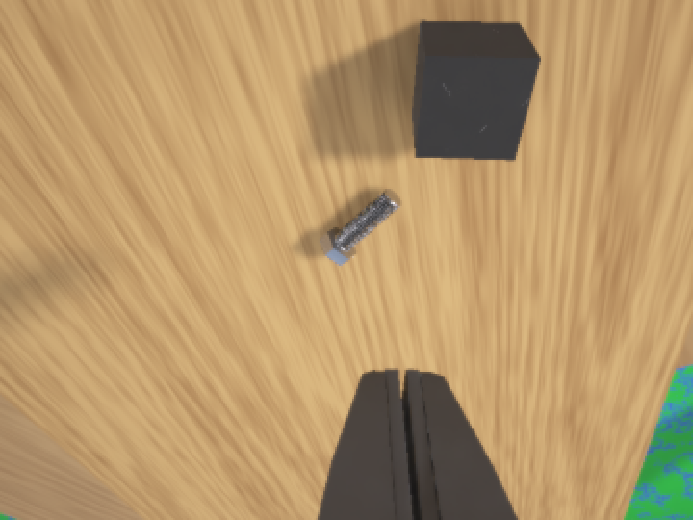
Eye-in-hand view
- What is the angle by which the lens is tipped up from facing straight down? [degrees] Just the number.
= 41
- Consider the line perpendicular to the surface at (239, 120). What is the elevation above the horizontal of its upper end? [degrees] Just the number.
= 90
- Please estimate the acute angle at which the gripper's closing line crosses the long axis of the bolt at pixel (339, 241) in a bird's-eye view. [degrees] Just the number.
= 51
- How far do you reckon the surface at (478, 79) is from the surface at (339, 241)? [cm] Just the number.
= 7.7
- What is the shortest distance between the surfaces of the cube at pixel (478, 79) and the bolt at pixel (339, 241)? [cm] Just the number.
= 2.5
